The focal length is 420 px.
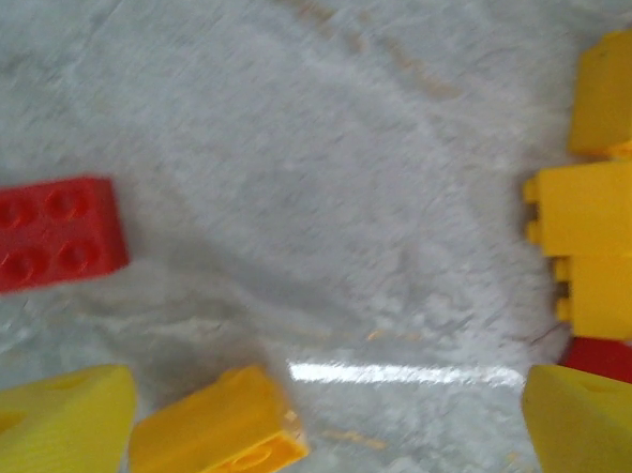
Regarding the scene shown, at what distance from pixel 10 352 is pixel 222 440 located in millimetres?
85

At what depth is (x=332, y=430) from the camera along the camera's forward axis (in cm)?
16.3

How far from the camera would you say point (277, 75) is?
0.149m

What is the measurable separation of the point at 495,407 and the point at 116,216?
162 mm

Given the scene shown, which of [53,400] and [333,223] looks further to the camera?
[333,223]

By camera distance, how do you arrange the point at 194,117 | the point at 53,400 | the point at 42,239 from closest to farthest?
the point at 53,400
the point at 42,239
the point at 194,117

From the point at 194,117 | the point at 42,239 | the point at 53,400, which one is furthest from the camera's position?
the point at 194,117

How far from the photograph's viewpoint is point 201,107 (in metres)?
0.148

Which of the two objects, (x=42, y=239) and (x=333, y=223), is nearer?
(x=42, y=239)

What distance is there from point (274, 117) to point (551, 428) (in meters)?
0.122

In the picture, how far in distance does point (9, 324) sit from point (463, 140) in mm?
177

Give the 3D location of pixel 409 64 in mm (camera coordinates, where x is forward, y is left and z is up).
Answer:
(153, -34, 63)

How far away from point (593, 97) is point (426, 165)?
64mm

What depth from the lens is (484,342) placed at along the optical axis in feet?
0.542

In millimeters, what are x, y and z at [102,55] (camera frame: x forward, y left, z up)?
(143, 73, 62)

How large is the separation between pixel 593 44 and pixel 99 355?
0.220 meters

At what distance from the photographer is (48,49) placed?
0.464 feet

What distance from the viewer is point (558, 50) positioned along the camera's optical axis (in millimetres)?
157

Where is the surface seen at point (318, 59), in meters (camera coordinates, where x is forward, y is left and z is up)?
(0.150, -0.001, 0.064)

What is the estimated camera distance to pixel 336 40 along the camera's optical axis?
14.9 cm

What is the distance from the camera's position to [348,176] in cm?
15.4

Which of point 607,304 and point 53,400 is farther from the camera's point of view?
point 607,304

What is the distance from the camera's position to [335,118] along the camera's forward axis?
0.499 feet
